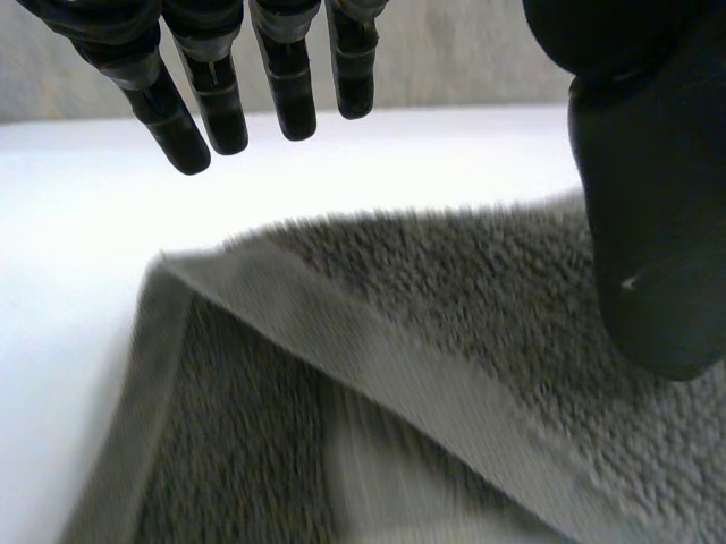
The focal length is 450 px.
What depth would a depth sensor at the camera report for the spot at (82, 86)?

21.7in

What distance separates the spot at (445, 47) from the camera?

24.1in

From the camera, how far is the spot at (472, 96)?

25.8in

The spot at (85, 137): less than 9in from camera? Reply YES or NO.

NO

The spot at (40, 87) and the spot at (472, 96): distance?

22.5in

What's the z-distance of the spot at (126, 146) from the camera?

18.8in

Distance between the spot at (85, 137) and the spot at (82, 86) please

3.9in

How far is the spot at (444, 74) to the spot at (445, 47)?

1.4in

